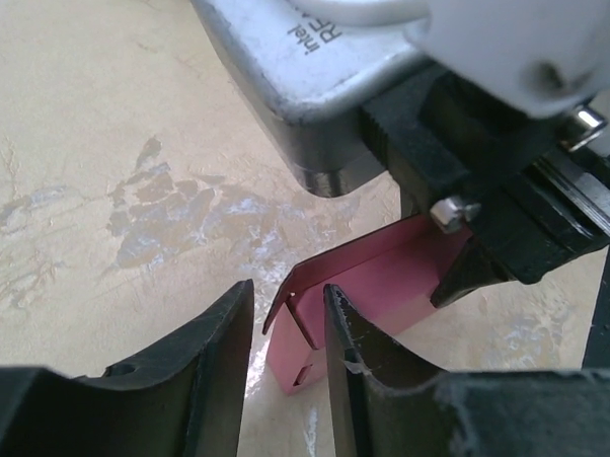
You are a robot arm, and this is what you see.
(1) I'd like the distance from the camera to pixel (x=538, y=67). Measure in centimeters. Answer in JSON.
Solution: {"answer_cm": 3.0}
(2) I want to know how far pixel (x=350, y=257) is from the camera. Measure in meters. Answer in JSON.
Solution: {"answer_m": 0.160}
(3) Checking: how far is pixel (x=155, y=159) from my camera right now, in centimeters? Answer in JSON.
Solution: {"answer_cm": 29.6}
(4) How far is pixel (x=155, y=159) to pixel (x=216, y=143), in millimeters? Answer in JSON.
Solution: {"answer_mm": 48}
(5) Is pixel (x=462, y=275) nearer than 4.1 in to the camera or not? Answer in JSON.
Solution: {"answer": false}
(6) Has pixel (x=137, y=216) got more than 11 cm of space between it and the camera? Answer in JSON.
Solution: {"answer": true}
